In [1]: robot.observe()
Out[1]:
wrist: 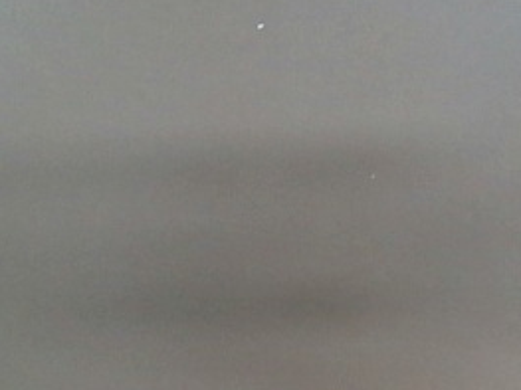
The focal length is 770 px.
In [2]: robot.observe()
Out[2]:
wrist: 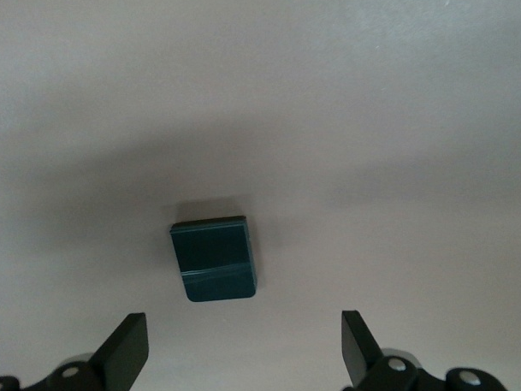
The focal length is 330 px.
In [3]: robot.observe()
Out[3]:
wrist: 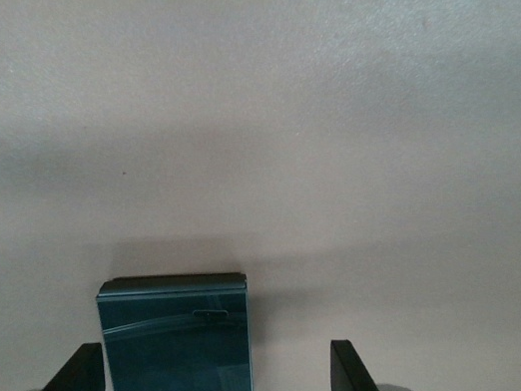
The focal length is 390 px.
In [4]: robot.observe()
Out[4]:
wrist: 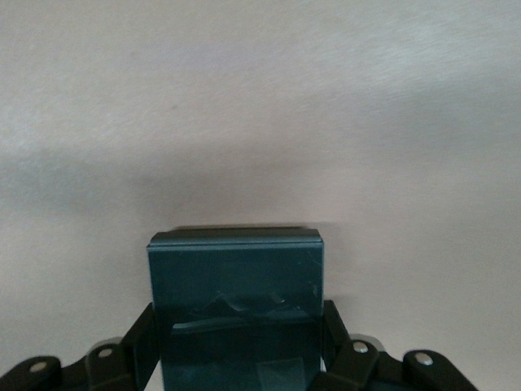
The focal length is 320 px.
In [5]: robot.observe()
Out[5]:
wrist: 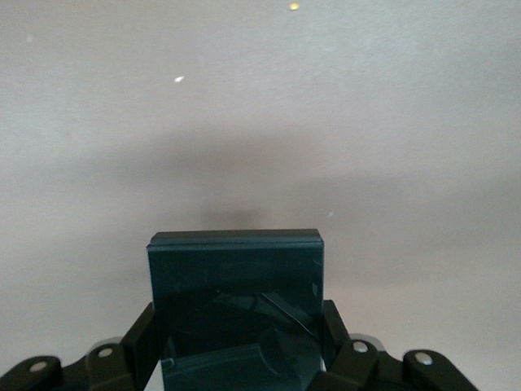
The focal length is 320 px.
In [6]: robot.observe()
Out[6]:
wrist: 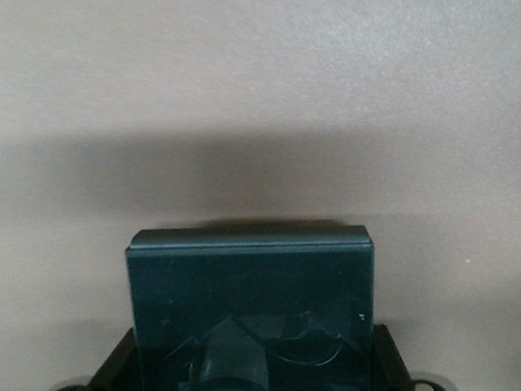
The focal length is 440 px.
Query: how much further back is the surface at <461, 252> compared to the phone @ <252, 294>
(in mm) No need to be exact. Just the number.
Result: 22
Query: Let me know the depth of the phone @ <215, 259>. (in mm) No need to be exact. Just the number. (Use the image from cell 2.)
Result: 316
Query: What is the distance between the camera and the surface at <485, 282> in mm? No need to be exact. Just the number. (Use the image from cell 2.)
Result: 326
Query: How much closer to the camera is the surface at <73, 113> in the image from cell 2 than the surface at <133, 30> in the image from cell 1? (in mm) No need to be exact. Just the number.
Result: 321
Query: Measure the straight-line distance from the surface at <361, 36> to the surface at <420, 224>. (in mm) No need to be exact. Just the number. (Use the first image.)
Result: 147
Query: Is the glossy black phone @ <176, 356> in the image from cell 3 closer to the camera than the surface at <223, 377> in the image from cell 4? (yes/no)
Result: No.
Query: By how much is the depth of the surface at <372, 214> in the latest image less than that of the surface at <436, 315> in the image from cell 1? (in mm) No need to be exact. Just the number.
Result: 447
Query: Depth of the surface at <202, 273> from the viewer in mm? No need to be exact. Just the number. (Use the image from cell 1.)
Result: 641
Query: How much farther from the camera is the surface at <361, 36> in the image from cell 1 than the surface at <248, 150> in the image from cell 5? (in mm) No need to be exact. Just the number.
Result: 361
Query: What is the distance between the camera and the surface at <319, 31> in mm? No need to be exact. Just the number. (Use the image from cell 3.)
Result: 170
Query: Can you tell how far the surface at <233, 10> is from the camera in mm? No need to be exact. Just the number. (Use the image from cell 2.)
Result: 259
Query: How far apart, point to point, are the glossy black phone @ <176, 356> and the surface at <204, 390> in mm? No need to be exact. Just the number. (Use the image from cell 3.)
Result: 24
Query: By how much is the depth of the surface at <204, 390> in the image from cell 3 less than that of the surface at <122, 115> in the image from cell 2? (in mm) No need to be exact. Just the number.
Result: 98
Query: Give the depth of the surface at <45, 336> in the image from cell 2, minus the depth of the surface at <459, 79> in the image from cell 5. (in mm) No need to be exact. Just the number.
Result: 186
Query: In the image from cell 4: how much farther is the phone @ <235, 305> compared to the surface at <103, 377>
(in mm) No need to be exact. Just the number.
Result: 40
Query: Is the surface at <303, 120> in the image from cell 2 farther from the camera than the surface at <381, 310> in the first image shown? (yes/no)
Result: No.
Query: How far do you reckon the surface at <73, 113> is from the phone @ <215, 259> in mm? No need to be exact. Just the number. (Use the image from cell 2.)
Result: 182
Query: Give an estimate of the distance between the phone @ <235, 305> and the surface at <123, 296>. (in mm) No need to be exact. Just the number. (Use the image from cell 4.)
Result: 60
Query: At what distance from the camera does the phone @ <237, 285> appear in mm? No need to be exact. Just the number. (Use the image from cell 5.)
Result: 129
